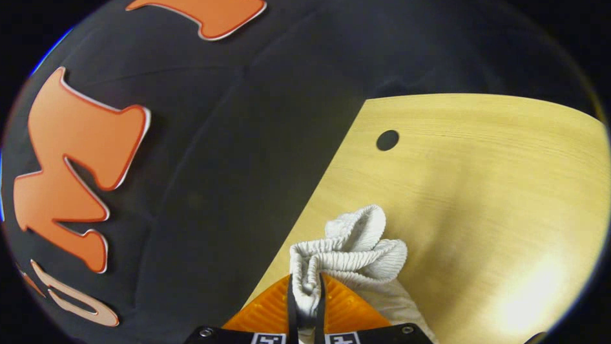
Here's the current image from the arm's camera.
Measure the straight-line distance from point (x=230, y=151) to point (x=333, y=128).
A. 289 millimetres
B. 164 millimetres
A
i need the depth for point (x=247, y=106)
A. 422 millimetres
B. 286 millimetres
A
Can you measure point (x=306, y=149) to point (x=448, y=87)?
A. 243 millimetres
B. 999 millimetres
C. 492 millimetres
C
